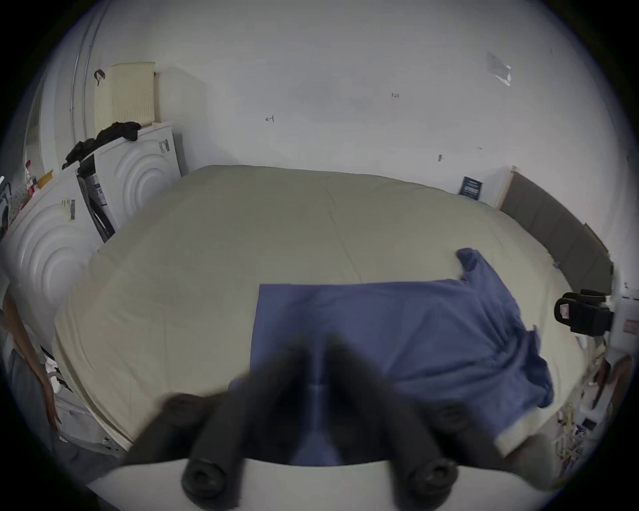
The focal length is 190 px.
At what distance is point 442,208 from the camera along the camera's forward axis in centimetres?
68.9

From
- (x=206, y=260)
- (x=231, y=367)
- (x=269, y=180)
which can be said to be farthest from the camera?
(x=269, y=180)

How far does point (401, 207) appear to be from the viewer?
63.7 cm

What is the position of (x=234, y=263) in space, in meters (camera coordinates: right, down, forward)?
(-0.180, 0.015, 0.371)

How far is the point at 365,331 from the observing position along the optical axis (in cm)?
27.6

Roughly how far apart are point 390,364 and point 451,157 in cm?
118.8

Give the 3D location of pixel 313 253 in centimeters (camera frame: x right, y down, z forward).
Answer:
(-1.5, -0.6, 41.0)

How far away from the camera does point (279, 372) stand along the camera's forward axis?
0.071 m

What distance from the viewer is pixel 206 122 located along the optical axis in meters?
0.810

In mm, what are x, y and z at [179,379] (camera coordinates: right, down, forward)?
(-207, 182, 187)

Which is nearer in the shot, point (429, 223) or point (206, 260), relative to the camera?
point (206, 260)

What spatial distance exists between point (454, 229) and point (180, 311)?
31.76 inches

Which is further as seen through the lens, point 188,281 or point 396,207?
point 396,207

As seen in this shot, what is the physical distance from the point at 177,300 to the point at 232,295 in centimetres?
11.9

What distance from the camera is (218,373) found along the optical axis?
21.0 cm

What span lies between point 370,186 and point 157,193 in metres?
1.105

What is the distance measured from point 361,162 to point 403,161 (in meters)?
0.247

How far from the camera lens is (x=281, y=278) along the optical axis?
13.89 inches

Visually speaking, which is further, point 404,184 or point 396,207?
point 404,184

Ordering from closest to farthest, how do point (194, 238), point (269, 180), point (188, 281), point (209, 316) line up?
point (209, 316) → point (188, 281) → point (194, 238) → point (269, 180)

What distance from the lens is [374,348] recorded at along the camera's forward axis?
0.255 meters

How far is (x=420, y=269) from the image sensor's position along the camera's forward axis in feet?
1.290

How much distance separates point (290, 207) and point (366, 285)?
13.85 inches
